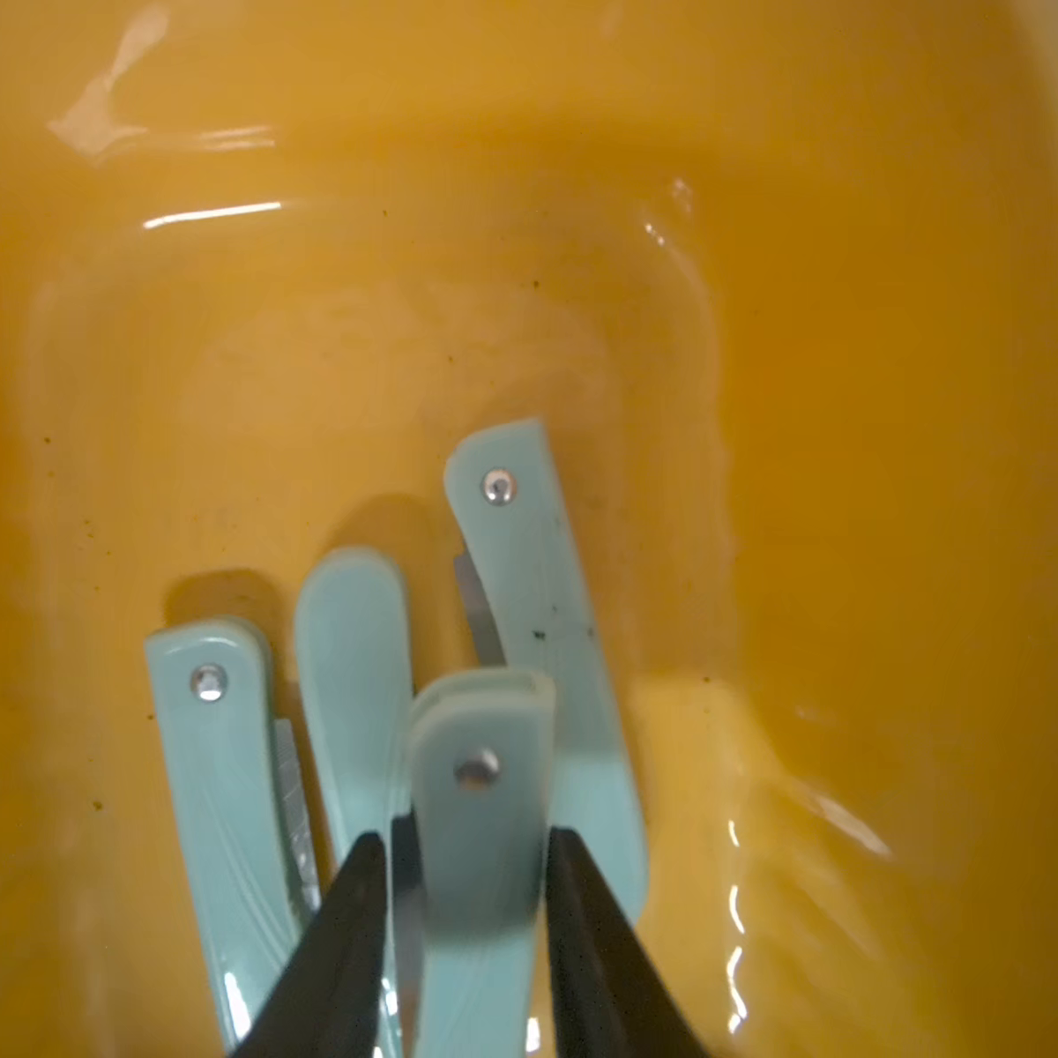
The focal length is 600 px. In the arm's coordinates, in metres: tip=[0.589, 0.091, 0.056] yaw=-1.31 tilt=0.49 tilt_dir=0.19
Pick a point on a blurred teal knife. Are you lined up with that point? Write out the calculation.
Blurred teal knife: at (482, 762)
Going straight down, the gripper lands at: (471, 864)
Offset right in the image ≈ 0.000 m
Offset up in the image ≈ 0.021 m
Image right, in the arm's axes = (cos(yaw), sin(yaw)) = (cos(-1.31), sin(-1.31)) = (0.258, -0.966)
Image up, in the arm's axes = (-sin(yaw), cos(yaw)) = (0.966, 0.258)
Move = offset right · image right + offset up · image up = 0.000 · (0.258, -0.966) + 0.021 · (0.966, 0.258) = (0.020, 0.005) m
Goal = tip + move = (0.589, 0.091) + (0.020, 0.005) = (0.609, 0.096) m
Length of the move = √(0.020² + 0.005²) = 0.021 m
Lined up (within 0.02 m)? 0.021 ≥ 0.02, so no
